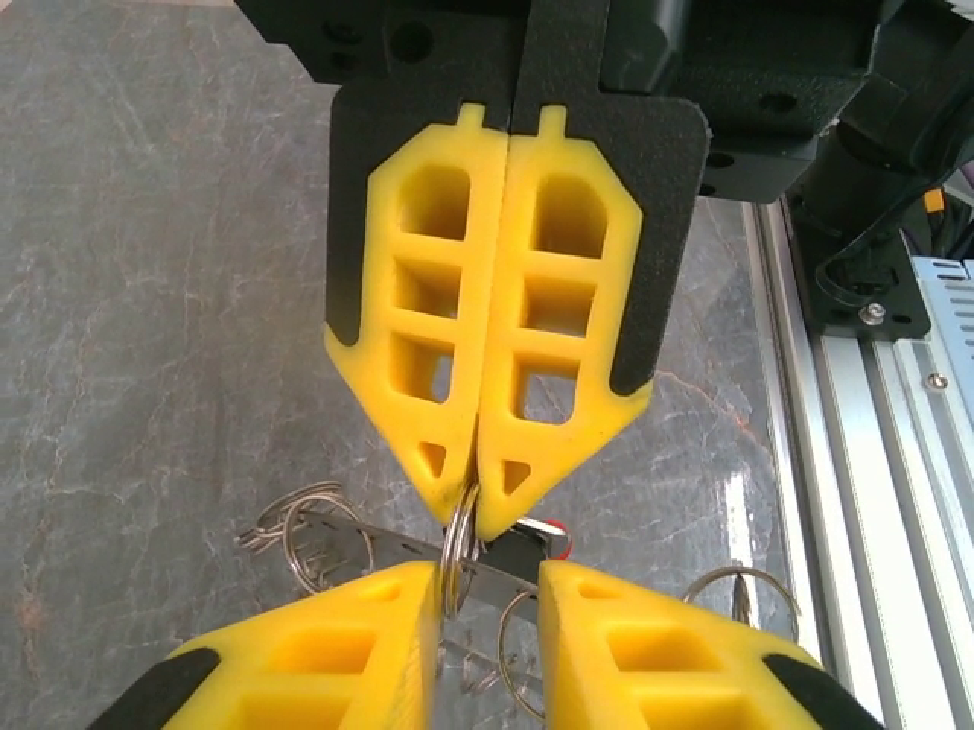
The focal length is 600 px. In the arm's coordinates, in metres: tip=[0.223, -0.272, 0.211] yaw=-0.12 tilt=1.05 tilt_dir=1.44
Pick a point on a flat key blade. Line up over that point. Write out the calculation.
Flat key blade: at (366, 536)
Where the gripper would land: (490, 704)
Error right in the image ≈ -0.058 m
Error up in the image ≈ 0.069 m
Image right, in the arm's axes = (cos(yaw), sin(yaw)) = (cos(-0.12), sin(-0.12)) = (0.993, -0.120)
Image up, in the arm's axes = (-sin(yaw), cos(yaw)) = (0.120, 0.993)
Move = error right × image right + error up × image up = -0.058 × (0.993, -0.120) + 0.069 × (0.120, 0.993) = (-0.049, 0.075) m
Target = tip + move = (0.223, -0.272) + (-0.049, 0.075) = (0.174, -0.197) m
Distance to move = √((-0.049)² + 0.075²) = 0.090 m
Lined up before moving (within 0.02 m)? 0.090 ≥ 0.02, so no
